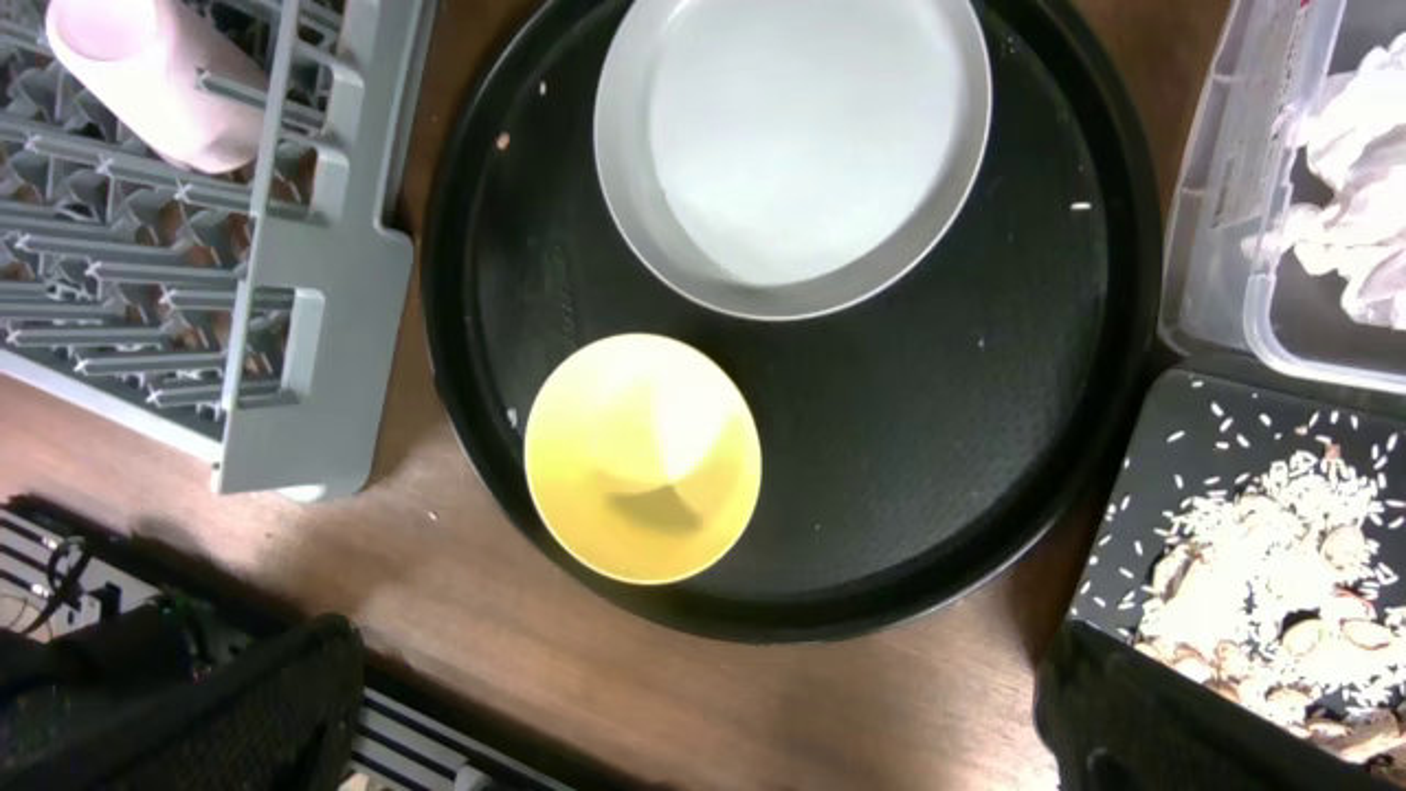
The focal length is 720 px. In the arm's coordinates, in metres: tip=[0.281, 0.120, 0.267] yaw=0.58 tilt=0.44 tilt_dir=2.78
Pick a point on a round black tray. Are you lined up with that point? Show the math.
Round black tray: pixel (939, 398)
Where the gripper would land: (847, 423)
Offset right in the image ≈ 0.044 m
Offset up in the image ≈ 0.014 m
Image right, in the arm's axes = (cos(yaw), sin(yaw)) = (cos(0.58), sin(0.58)) = (0.836, 0.548)
Image up, in the arm's axes = (-sin(yaw), cos(yaw)) = (-0.548, 0.836)
Move = offset right × image right + offset up × image up = 0.044 × (0.836, 0.548) + 0.014 × (-0.548, 0.836) = (0.029, 0.036) m
New position = tip + move = (0.281, 0.120) + (0.029, 0.036) = (0.310, 0.156) m
Distance to move = √(0.029² + 0.036²) = 0.046 m
Lined up (within 0.02 m)? 0.046 ≥ 0.02, so no
